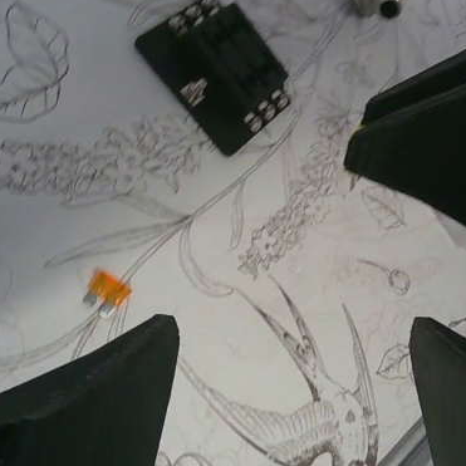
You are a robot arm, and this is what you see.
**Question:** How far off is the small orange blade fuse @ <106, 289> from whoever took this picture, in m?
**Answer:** 0.258

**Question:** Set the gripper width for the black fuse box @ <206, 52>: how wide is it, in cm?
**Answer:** 8.4

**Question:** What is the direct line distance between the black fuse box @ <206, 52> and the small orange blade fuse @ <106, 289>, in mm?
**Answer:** 149

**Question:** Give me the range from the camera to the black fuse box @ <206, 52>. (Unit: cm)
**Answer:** 28.8

